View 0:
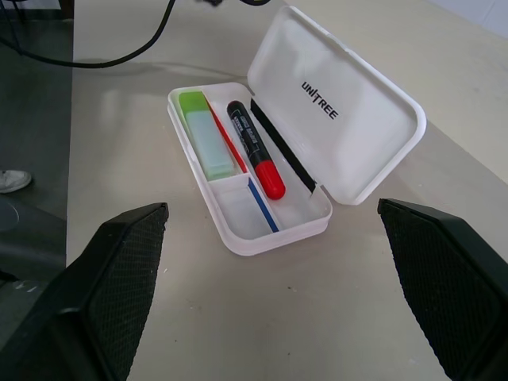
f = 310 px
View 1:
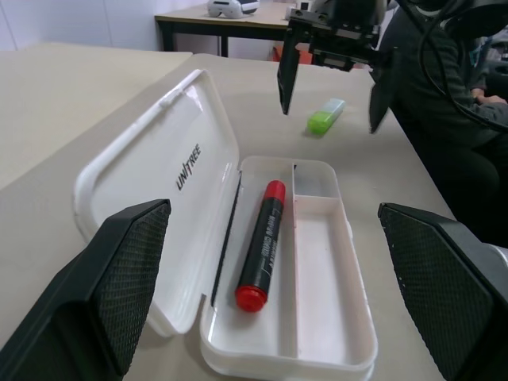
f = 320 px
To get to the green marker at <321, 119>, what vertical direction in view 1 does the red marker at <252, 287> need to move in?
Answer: up
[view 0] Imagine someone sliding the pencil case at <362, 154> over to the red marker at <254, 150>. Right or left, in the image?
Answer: left
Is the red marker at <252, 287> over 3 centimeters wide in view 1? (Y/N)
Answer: N
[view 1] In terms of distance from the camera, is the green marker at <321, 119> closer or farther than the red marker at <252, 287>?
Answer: farther
